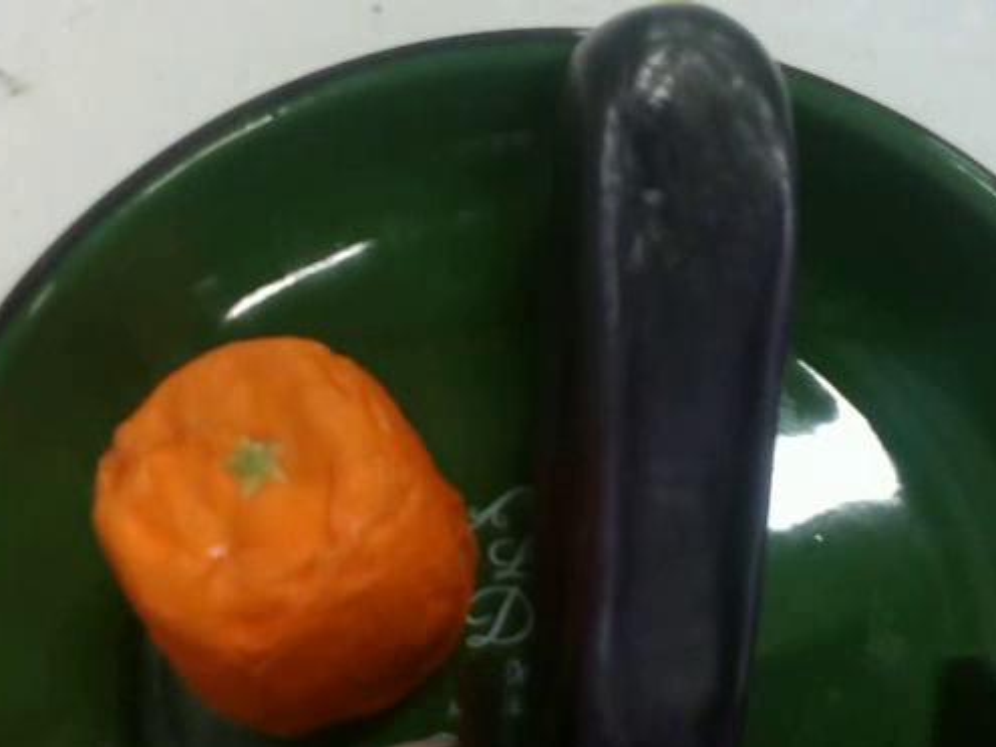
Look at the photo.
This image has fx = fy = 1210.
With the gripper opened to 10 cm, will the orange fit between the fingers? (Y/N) Y.
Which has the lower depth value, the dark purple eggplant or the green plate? The dark purple eggplant.
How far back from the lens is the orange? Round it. ~18 cm.
